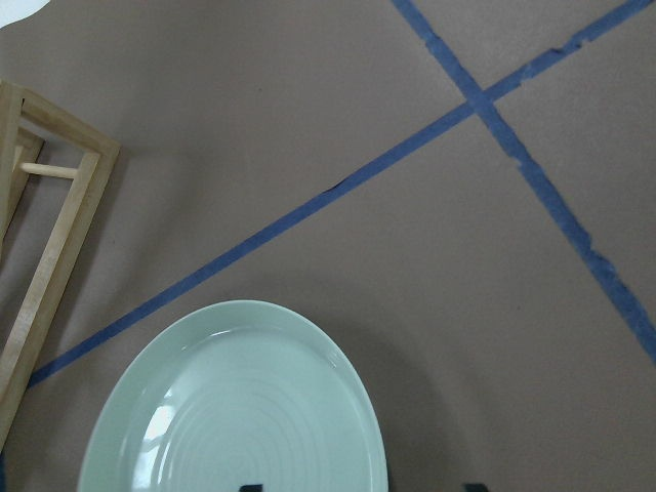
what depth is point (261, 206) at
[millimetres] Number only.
315
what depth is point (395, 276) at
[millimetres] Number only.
264
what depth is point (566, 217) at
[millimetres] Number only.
237
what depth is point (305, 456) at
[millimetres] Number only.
252
